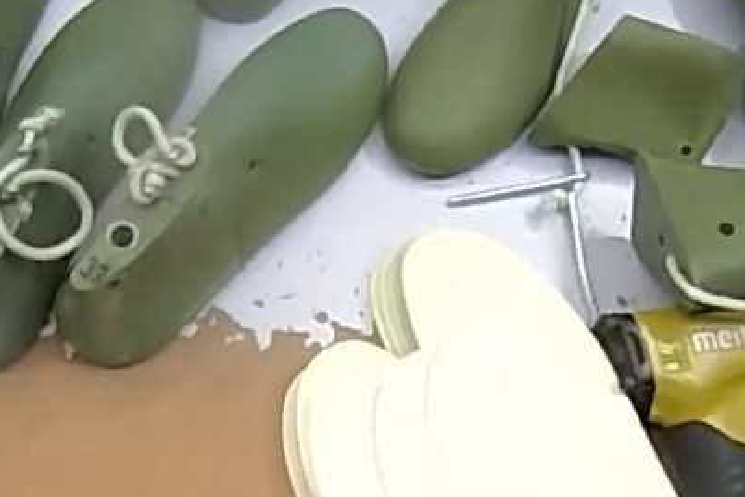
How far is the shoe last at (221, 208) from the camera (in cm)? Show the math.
Endpoints: (57, 329), (371, 20)
Actual span: about 23.4 cm
Span in the image = sqrt((371 - 57)^2 + (329 - 20)^2) = 441 px
Focal length: about 1040 px
Distance = focal length * actual span / span in the image = 1040 * 23.4 / 441 = 55.2 cm
